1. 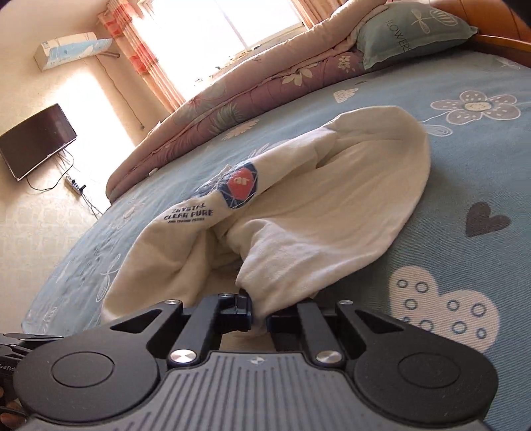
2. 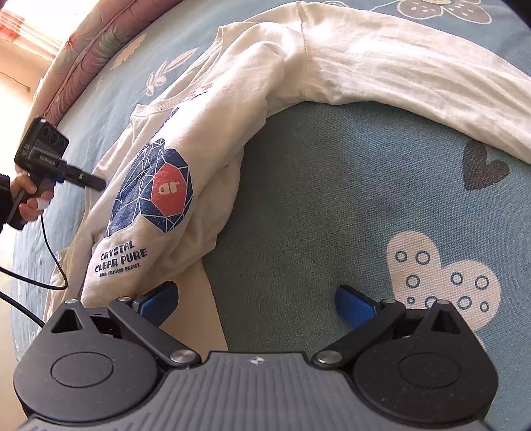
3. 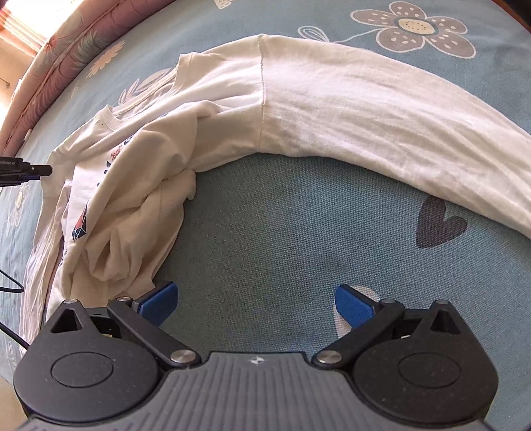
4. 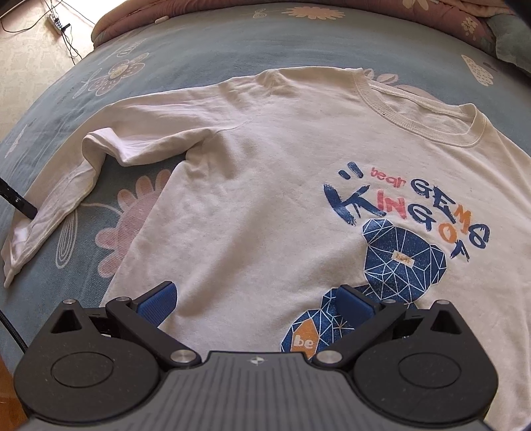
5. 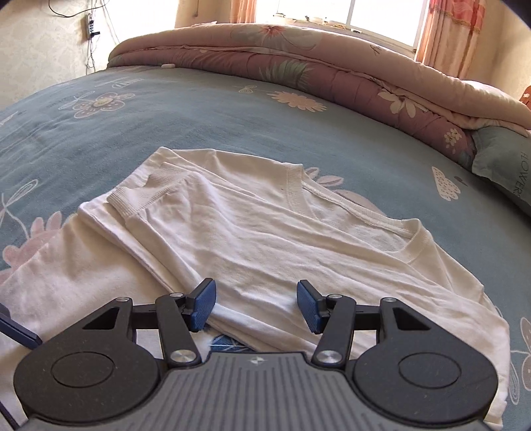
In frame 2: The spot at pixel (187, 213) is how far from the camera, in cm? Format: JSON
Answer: {"value_cm": 12.9}
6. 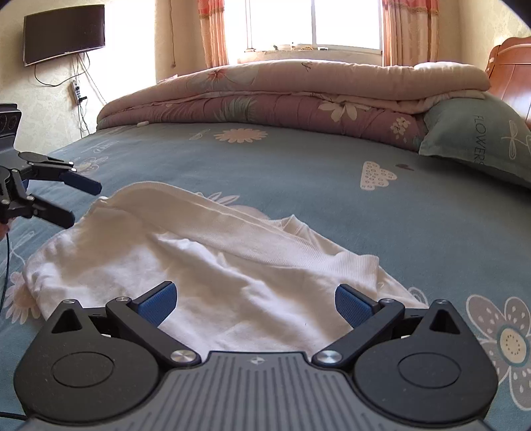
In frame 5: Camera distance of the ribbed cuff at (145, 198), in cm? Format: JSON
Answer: {"value_cm": 21.0}
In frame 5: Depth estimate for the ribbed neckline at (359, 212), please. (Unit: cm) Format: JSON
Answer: {"value_cm": 25.1}
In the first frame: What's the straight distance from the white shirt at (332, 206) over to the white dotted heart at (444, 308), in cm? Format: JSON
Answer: {"value_cm": 10.8}
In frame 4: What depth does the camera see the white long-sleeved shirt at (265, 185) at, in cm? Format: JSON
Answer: {"value_cm": 19.2}
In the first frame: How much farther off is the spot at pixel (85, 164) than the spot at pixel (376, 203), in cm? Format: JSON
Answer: {"value_cm": 162.7}
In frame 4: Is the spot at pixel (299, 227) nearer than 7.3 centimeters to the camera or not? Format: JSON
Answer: {"value": false}
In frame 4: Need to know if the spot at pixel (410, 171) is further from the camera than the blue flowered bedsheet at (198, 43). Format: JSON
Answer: {"value": false}
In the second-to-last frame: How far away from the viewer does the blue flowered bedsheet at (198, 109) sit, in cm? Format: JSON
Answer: {"value_cm": 42.1}
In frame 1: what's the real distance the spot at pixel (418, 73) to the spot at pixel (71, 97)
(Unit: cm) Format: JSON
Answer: {"value_cm": 270.9}
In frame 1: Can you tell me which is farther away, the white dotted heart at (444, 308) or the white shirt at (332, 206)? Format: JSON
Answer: {"value": "white shirt"}
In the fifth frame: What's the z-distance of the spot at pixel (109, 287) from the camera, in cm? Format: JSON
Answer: {"value_cm": 15.1}
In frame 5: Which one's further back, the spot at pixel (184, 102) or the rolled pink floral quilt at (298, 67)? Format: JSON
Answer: {"value": "rolled pink floral quilt at (298, 67)"}
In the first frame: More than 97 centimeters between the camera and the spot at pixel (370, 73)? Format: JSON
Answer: {"value": false}
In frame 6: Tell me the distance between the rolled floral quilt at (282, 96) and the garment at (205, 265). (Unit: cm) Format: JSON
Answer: {"value_cm": 67.1}
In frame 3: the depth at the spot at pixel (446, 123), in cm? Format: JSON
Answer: {"value_cm": 12.8}
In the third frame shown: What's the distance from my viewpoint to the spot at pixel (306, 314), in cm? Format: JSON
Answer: {"value_cm": 15.6}
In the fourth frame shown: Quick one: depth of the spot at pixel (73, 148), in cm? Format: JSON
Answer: {"value_cm": 26.4}
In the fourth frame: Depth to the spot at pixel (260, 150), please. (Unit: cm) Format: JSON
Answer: {"value_cm": 21.0}
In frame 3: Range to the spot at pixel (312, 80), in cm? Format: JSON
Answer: {"value_cm": 18.8}
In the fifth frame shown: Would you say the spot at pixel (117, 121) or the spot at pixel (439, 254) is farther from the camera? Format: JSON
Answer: {"value": "spot at pixel (117, 121)"}
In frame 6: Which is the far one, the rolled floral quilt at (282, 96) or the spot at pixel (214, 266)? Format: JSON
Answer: {"value": "rolled floral quilt at (282, 96)"}
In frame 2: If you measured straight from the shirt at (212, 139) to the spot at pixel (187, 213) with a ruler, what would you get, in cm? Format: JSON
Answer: {"value_cm": 4.2}
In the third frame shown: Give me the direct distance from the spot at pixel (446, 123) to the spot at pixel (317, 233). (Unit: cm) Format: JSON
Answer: {"value_cm": 13.0}
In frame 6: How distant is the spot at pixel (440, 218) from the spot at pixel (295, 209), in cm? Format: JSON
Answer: {"value_cm": 22.7}
